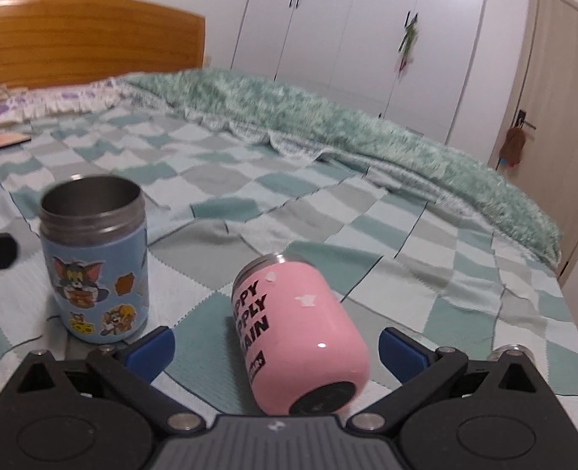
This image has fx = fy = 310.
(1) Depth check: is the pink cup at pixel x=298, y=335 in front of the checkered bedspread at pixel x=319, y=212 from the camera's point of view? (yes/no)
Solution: yes
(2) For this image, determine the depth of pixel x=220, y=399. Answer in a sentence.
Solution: The camera is separated from pixel x=220, y=399 by 19.7 cm.
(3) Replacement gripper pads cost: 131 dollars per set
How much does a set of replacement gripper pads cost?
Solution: A set of replacement gripper pads costs 131 dollars.
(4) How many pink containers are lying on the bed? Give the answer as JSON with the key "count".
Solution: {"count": 1}
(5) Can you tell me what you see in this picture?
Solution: A black gripper with blue pads is in front of a bed with a checkered cover, where a blue cartoon-printed container stands upright and a pink one with black lettering lies on its side.
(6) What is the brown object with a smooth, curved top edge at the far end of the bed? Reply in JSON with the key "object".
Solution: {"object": "wooden headboard"}
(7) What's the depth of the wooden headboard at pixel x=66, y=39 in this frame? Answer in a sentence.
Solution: The wooden headboard at pixel x=66, y=39 lies at roughly 99.8 cm from the camera.
